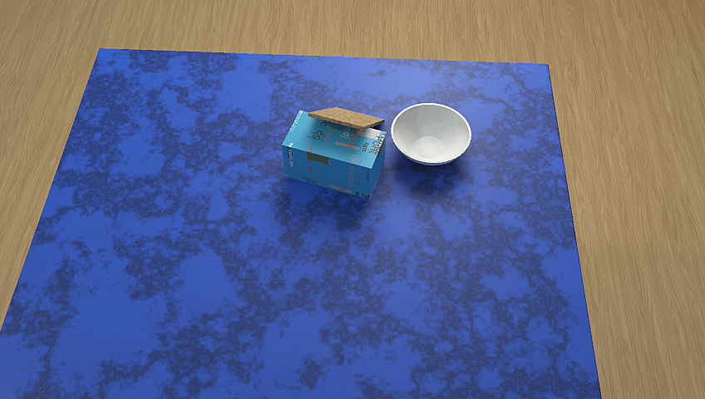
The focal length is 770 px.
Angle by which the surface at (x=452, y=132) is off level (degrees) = 40
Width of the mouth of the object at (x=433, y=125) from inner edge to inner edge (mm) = 96
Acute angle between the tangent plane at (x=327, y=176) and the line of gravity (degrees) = 0
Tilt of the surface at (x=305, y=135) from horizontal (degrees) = 0
